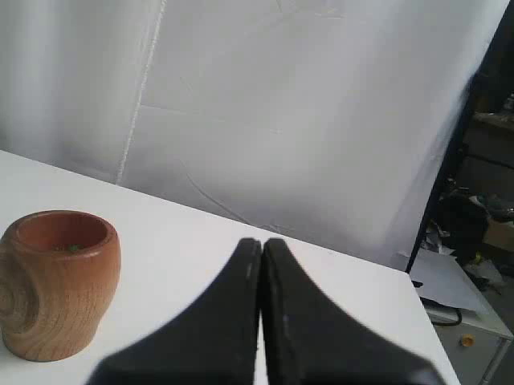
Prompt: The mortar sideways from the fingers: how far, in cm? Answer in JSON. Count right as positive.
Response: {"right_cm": -15.4}

